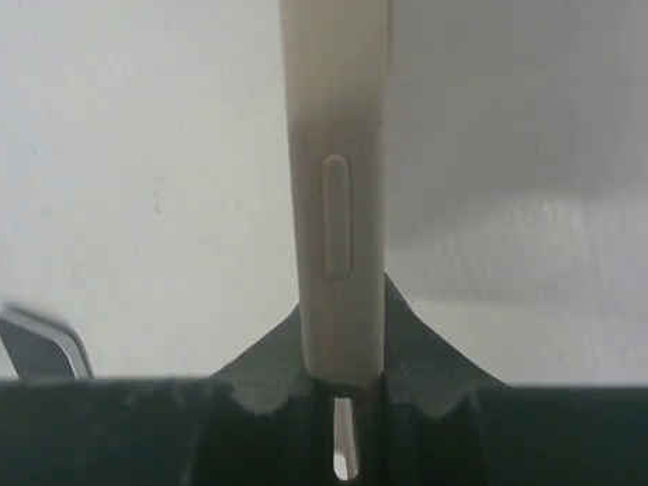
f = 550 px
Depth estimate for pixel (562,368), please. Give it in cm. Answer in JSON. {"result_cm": 18.6}
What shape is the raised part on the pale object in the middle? It is a long, narrow strip with rounded ends.
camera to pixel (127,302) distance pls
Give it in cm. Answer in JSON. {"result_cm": 29.8}
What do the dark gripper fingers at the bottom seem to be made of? Dark plastic or rubber
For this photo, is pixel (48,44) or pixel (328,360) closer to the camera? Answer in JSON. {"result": "pixel (328,360)"}
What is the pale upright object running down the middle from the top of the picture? It looks like a phone case seen from its side edge.
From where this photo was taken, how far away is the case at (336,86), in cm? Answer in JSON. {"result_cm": 6.1}
